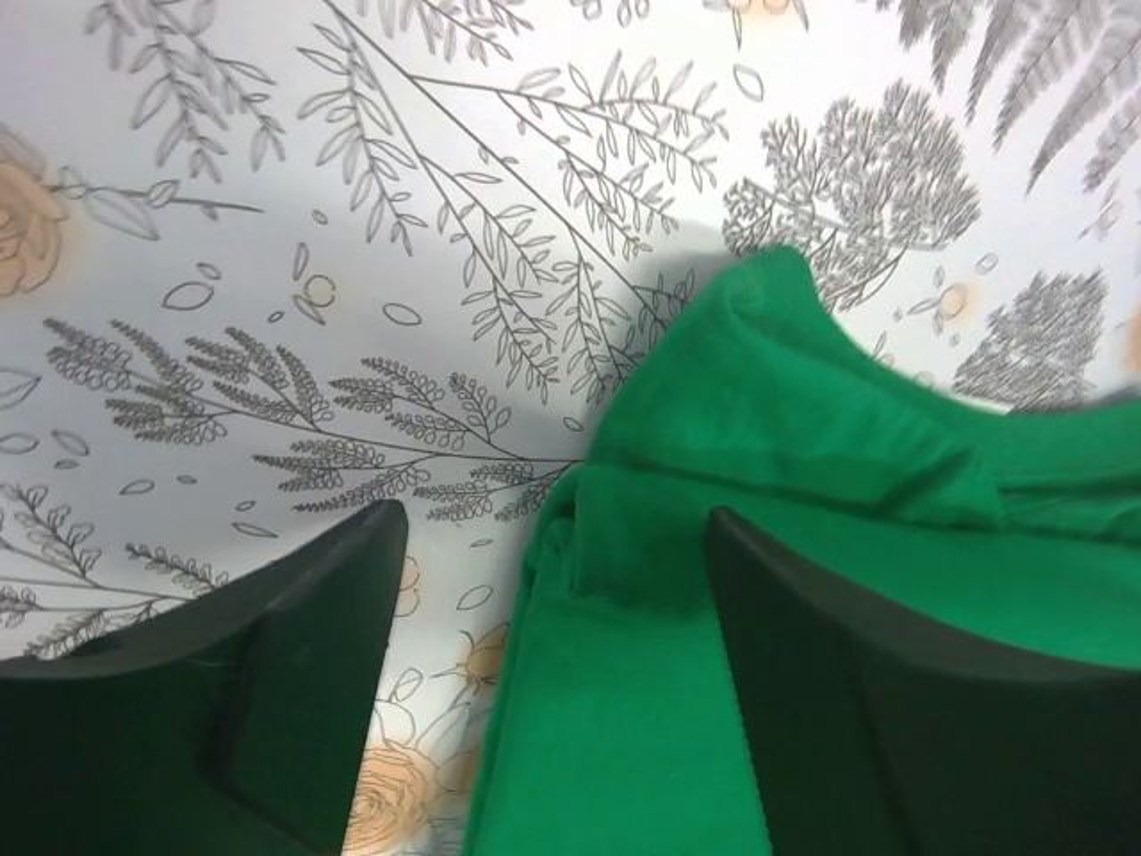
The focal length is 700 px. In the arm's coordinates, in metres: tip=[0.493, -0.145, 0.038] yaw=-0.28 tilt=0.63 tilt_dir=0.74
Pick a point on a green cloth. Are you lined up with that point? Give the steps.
Green cloth: at (995, 521)
Spot straight below the gripper: (521, 483)
Offset right in the image ≈ 0.136 m
Offset up in the image ≈ -0.023 m
Image right, in the arm's axes = (cos(yaw), sin(yaw)) = (cos(-0.28), sin(-0.28)) = (0.961, -0.276)
Image up, in the arm's axes = (-sin(yaw), cos(yaw)) = (0.276, 0.961)
Move = offset right × image right + offset up × image up = 0.136 × (0.961, -0.276) + (-0.023) × (0.276, 0.961) = (0.124, -0.060) m
New position = tip + move = (0.493, -0.145) + (0.124, -0.060) = (0.617, -0.205) m
Length of the move = √(0.124² + (-0.060)²) = 0.138 m
Lined up (within 0.02 m)? 0.138 ≥ 0.02, so no
